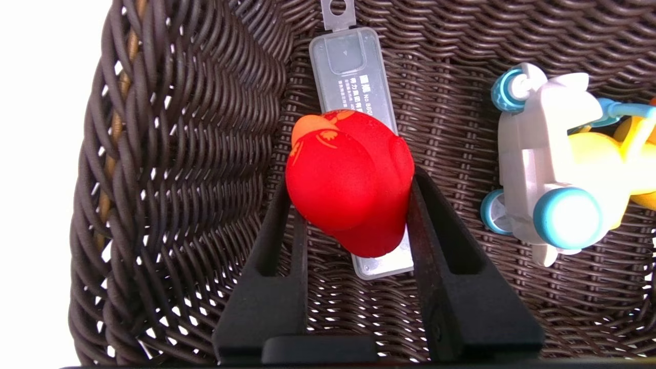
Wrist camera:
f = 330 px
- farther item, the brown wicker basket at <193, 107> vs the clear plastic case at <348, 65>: the clear plastic case
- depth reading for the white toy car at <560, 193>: 13.3 centimeters
